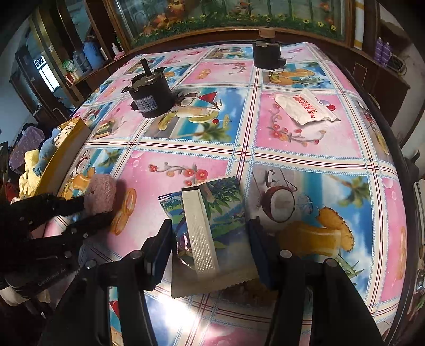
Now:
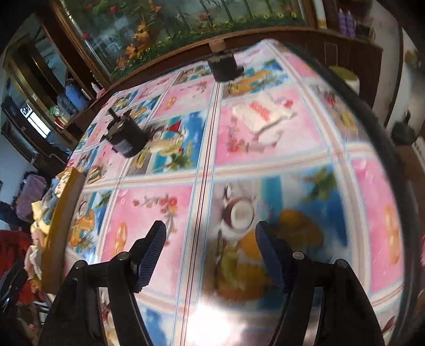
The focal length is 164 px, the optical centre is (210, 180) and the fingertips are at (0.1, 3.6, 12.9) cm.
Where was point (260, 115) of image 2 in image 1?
[305, 109]
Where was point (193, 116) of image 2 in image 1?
[231, 92]
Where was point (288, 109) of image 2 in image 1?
[331, 112]
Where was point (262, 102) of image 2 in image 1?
[307, 98]
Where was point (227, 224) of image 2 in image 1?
[265, 212]
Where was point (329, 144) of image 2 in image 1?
[366, 157]
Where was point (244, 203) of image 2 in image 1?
[285, 192]
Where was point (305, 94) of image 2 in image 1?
[346, 105]
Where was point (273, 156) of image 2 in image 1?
[315, 153]
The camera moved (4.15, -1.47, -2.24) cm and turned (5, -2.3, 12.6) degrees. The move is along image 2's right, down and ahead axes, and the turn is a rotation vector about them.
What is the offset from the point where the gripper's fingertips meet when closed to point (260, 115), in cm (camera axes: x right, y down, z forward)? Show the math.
Match in image 1: (305, 109)
Lens distortion: too large to triangulate
Depth by eye ~ 19.2 cm
Right of the camera ~ 6.5 cm
Down from the camera ~ -8.3 cm
From the fingertips = (right, down, depth) - fingertips = (6.5, -8.3, 19.2) - (0.1, 3.6, 12.9) = (6.4, -11.9, 6.3) cm
Between the fingers? no
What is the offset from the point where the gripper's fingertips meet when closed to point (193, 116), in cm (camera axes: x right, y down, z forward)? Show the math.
Match in image 1: (231, 92)
Lens distortion: significant, but it mostly cancels in the depth
Corrected for the turn = (231, 92) rotated by (-5, 2.3, -12.6) degrees = (219, 106)
Shift in x = 219 - 193 = 26 px
Pixels from centre = 219 - 210 = 9 px
Depth = (focal length * move right - pixels from centre * move ahead) / shift = (164 * 4.15 - 9 * (-2.24)) / 26 = (680.6 - (-20.16)) / 26 = 700.76 / 26 = 27.0 cm
Right of the camera ~ -3.0 cm
Down from the camera ~ -11.1 cm
From the fingertips = (right, down, depth) - fingertips = (-3.0, -11.1, 27.0) - (0.1, 3.6, 12.9) = (-3.1, -14.7, 14.1) cm
Between the fingers? no
